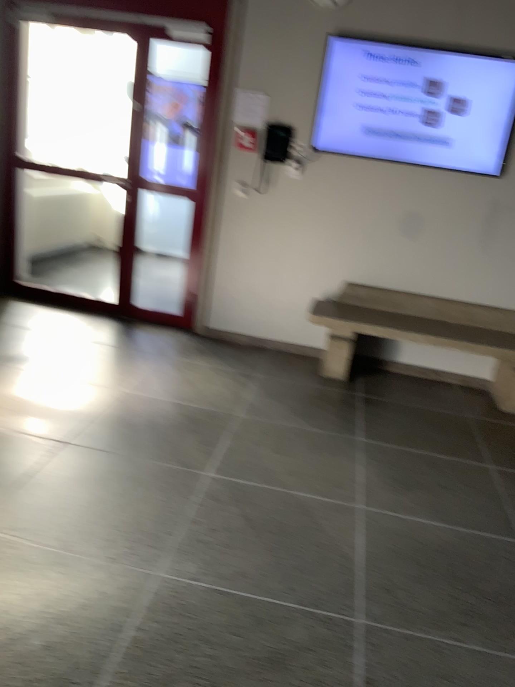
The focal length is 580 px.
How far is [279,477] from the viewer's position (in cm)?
266

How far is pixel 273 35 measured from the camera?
3.88m

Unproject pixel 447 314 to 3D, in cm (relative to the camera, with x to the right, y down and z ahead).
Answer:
(134, -19, 409)

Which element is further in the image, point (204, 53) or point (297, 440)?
point (204, 53)

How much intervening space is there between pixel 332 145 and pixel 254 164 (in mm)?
572

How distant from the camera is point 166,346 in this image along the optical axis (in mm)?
4152

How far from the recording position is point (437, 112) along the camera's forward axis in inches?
150

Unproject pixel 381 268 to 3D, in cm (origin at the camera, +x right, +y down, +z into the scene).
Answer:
(89, -53, 421)

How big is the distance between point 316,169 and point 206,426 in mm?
2089

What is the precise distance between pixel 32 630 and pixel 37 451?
3.35 ft

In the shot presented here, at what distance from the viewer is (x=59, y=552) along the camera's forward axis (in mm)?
1996

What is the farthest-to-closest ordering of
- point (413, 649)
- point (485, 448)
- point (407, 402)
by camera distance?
point (407, 402) → point (485, 448) → point (413, 649)

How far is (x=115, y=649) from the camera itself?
166 centimetres

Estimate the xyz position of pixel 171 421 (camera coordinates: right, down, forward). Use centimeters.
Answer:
(-46, 42, 304)

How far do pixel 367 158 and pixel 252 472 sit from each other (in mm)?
2408

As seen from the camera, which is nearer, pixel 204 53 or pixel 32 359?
pixel 32 359

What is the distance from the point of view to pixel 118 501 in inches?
91.0

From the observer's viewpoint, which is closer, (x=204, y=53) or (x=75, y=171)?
(x=204, y=53)

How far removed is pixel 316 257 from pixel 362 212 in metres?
0.46

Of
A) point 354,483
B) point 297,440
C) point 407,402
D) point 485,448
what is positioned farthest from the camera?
point 407,402

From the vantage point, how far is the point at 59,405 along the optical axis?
3023 mm

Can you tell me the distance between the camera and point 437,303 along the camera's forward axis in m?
4.16

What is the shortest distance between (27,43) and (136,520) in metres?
3.77
